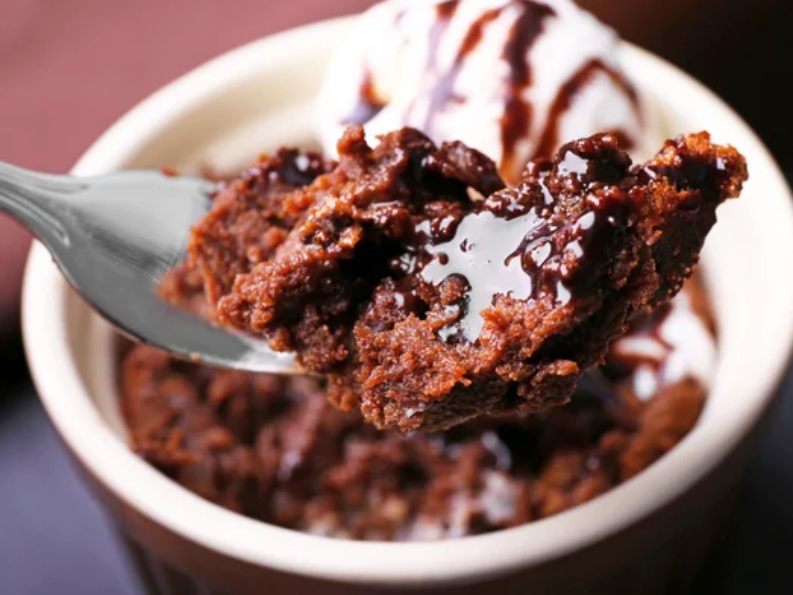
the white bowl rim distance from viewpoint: 18.1 centimeters.
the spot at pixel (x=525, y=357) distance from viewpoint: 16.3 centimeters.
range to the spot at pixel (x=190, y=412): 21.8 centimeters.
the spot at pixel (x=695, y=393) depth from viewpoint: 20.7 centimeters.
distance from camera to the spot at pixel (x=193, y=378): 22.3 centimeters.
